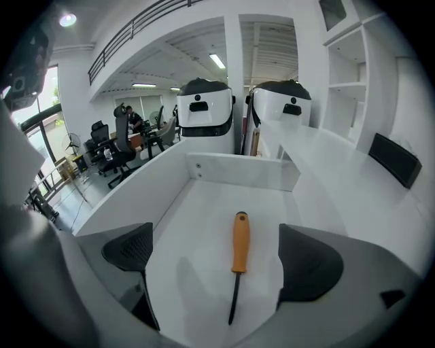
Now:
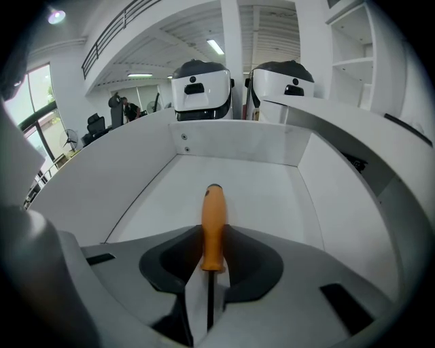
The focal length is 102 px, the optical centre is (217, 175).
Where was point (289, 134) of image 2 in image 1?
[285, 168]
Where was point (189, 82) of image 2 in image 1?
[194, 100]
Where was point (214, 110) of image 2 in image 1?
[216, 127]
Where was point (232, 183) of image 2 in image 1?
[239, 208]
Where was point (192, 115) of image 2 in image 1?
[195, 131]
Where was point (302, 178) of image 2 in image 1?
[295, 201]
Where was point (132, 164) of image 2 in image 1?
[158, 193]
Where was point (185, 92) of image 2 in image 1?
[190, 109]
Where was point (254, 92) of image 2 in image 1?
[254, 110]
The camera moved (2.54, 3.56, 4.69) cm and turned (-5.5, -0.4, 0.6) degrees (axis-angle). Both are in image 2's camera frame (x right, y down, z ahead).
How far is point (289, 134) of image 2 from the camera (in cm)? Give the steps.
Match in image 1: (285, 168)
Lens distortion: too large to triangulate
Depth by eye ≈ 15.5 cm
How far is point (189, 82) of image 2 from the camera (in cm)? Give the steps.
Match in image 1: (194, 100)
Lens distortion: too large to triangulate
Depth by eye ≈ 64.7 cm
